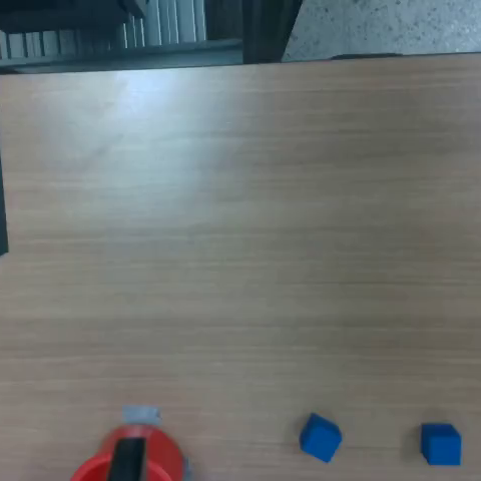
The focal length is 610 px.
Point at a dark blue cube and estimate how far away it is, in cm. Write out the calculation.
Pixel: (320, 438)
Edges: (304, 429), (338, 446)
Size in pixels = sqrt((338 - 304)**2 + (446 - 429)**2) = 38 px
Physical size ~ 3.0 cm
Depth = focal length * physical size / size in pixels = 610 * 3.0 / 38 = 48.2 cm
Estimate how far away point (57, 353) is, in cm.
54.5
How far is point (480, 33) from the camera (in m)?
1.19
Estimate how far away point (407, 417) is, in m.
0.53
